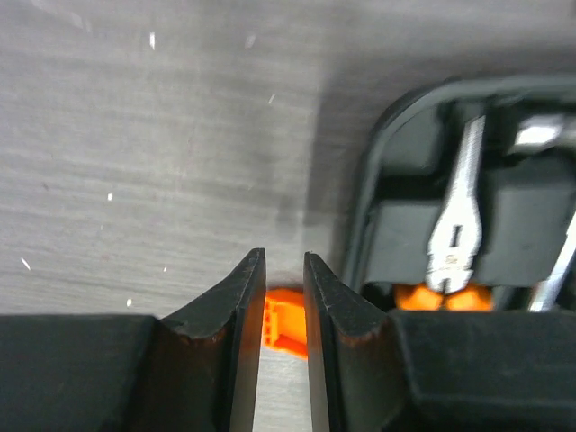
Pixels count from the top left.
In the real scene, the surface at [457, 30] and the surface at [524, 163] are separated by 5 cm, point to point.
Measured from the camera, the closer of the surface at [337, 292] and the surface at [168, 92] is the surface at [337, 292].
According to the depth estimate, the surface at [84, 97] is 14 cm from the camera.
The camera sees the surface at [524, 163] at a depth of 13 cm.
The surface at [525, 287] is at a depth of 15 cm.
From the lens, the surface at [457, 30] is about 13 cm away.
